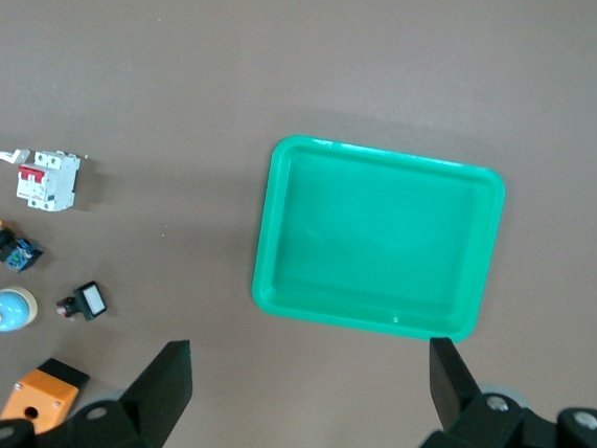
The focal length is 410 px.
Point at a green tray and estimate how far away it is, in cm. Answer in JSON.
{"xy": [377, 241], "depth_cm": 60.7}
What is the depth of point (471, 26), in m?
0.56
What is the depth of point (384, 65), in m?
0.57
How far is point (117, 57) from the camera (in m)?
0.57
